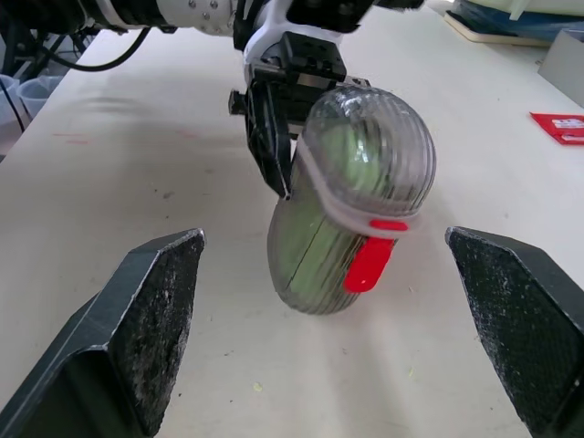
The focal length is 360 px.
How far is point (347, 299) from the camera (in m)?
0.173
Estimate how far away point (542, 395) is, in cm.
6.5
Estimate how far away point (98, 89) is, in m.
0.360
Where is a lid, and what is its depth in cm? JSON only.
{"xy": [366, 146], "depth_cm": 13.0}
